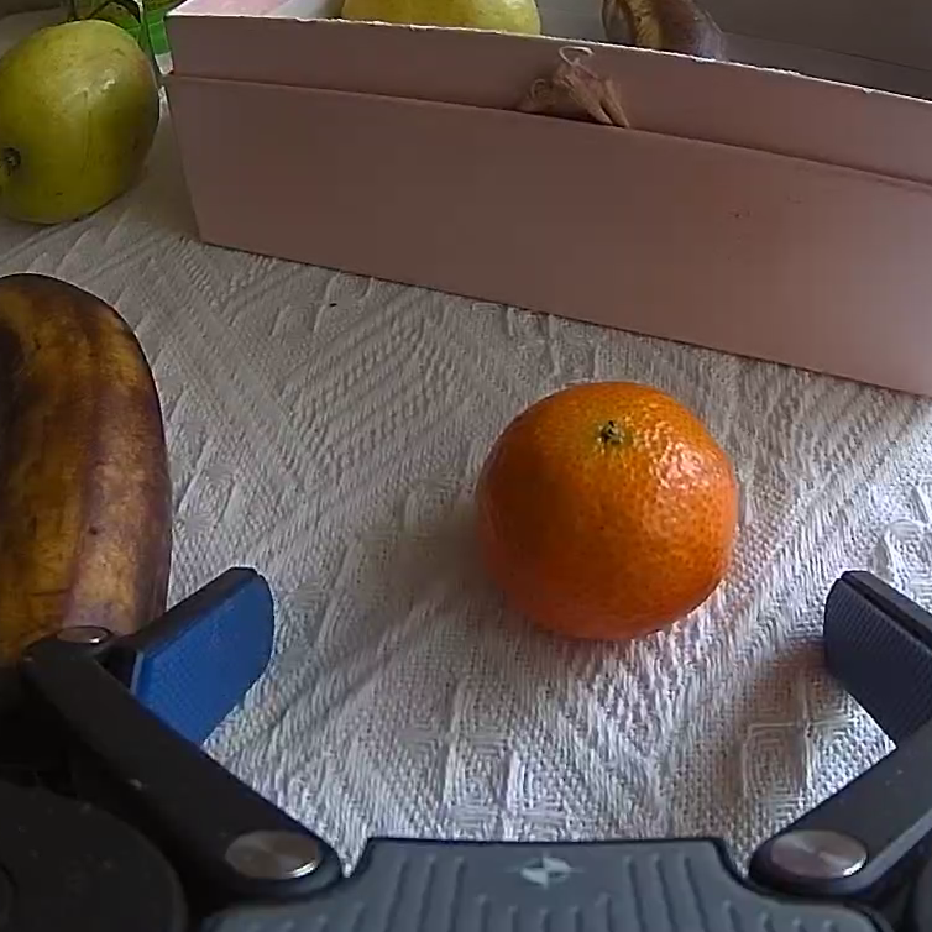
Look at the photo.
I'm wondering whether the orange at (x=607, y=490) is less wide than 0.05 meters.
a: Yes
b: No
a

Identify whichever of the orange at (x=607, y=490) and the box at (x=806, y=199) lies farther from the camera.
a: the box
b: the orange
a

Could you tell me how far apart the box at (x=806, y=199) and the brown overripe banana at (x=57, y=377) really are?
a: 0.08 meters
b: 0.15 meters
b

Depth of the brown overripe banana at (x=57, y=377) from the viewer?
a: 0.08 meters
b: 0.28 meters
c: 0.15 meters
c

